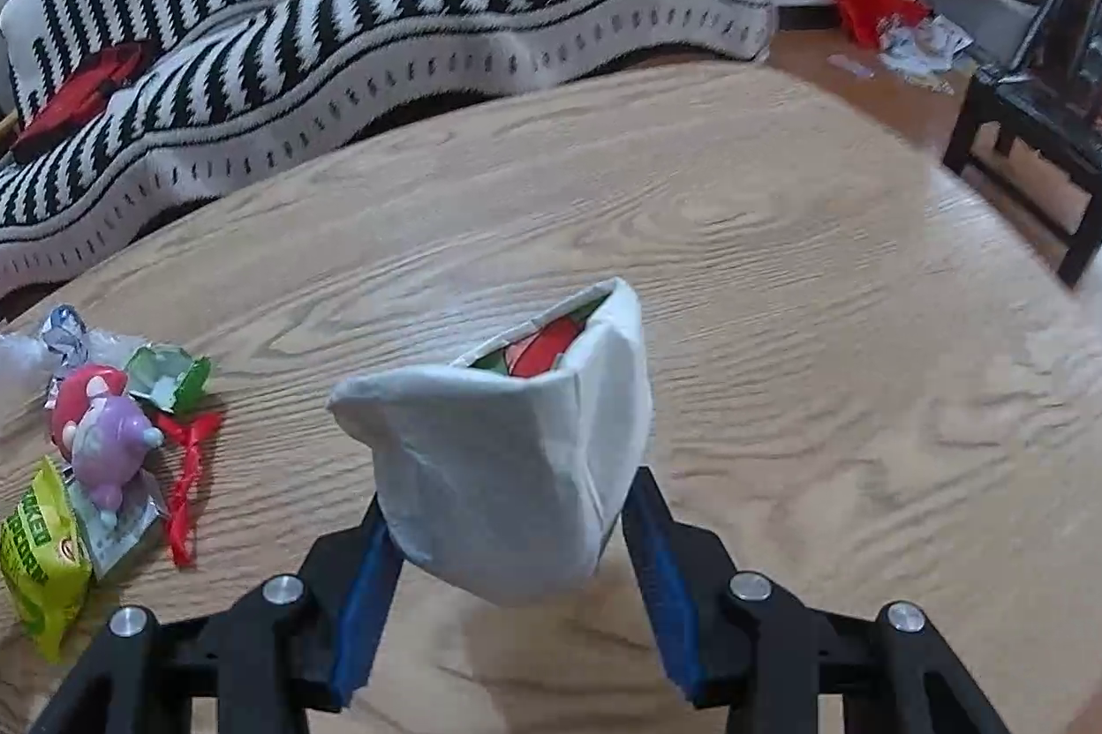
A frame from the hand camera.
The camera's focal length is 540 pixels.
If the frame were rotated by two half-turns, where would the red strip sit relative to the folded white paper wrapper, left or right?
left
If I want a cropped picture showing the folded white paper wrapper without the red strip, should I cut from the left or right side?
left
